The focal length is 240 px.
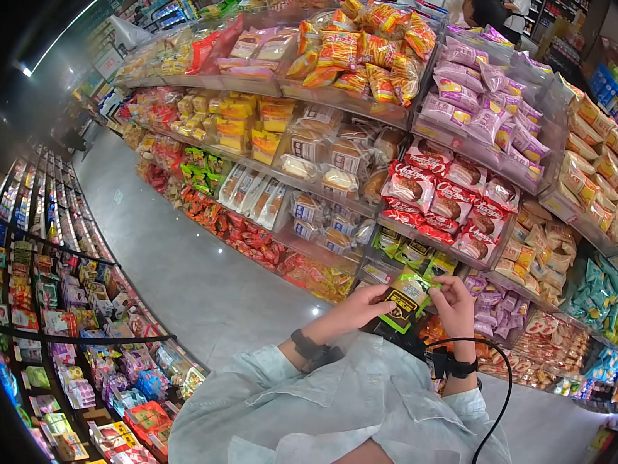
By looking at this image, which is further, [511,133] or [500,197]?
[500,197]

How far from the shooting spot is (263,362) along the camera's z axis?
0.38 meters

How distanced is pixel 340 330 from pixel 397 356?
0.14m

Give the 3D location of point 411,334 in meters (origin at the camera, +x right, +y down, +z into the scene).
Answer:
(0.217, 0.224, 0.446)

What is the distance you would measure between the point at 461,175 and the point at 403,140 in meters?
0.16

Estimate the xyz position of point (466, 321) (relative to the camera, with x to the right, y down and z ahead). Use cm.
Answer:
(28.4, 16.6, 34.4)

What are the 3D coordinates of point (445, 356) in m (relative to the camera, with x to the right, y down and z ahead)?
(0.264, 0.250, 0.367)

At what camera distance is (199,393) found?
0.25m

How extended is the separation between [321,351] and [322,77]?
0.51m

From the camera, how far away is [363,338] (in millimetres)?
426

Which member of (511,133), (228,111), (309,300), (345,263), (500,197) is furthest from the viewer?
(309,300)

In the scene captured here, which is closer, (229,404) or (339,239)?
(229,404)

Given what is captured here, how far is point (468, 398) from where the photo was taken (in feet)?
0.95

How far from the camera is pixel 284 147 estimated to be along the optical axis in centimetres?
59.7

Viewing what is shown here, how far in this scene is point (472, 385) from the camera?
0.999 ft

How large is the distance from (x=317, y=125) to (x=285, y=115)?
0.506 ft

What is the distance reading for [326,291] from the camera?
2.825 ft

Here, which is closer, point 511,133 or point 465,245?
point 511,133

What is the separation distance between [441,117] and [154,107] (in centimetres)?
118.9

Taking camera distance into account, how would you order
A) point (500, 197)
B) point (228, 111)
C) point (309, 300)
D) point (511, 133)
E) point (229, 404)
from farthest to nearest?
point (309, 300), point (228, 111), point (500, 197), point (511, 133), point (229, 404)

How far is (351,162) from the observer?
0.52 metres

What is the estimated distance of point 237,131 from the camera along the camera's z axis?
66.5 cm

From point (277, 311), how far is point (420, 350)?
118.7 cm
